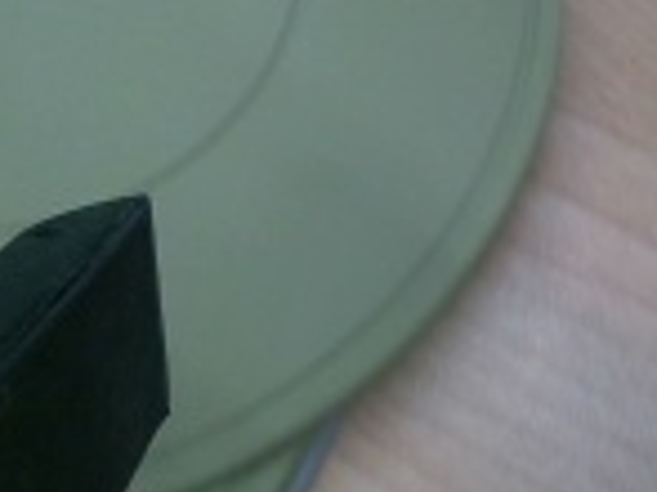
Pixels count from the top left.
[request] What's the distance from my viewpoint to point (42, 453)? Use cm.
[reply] 7.7 cm.
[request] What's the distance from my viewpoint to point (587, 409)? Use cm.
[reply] 13.7 cm.
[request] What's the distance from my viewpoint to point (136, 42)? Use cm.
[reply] 15.3 cm.
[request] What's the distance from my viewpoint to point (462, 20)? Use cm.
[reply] 15.1 cm.
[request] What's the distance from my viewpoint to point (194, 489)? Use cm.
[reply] 13.3 cm.
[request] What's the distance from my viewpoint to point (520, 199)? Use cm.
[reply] 14.8 cm.
